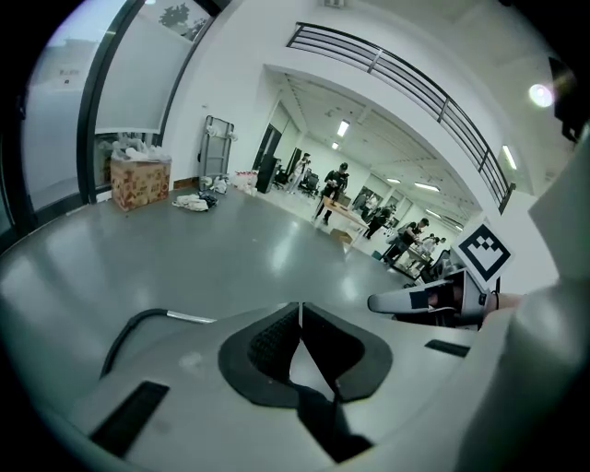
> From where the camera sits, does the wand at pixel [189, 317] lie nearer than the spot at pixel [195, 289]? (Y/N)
Y
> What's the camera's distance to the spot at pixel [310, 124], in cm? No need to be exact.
477 cm
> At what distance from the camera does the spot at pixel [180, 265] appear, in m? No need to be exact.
0.82 m
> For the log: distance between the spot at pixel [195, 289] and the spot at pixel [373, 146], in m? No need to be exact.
5.34 m
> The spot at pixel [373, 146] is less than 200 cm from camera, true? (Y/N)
N
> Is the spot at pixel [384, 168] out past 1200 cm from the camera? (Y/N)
N
